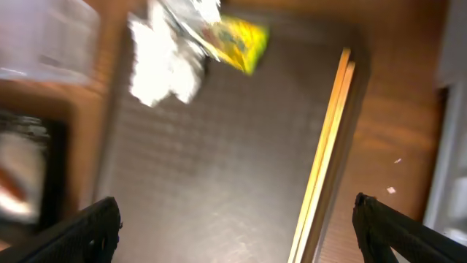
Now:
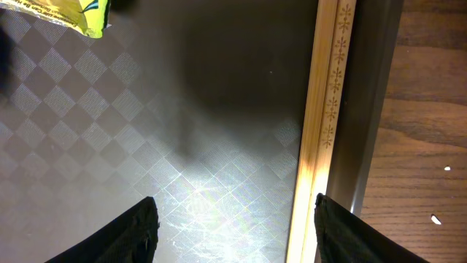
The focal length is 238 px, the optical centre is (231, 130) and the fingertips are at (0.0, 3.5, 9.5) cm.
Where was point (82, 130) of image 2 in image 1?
[228, 111]
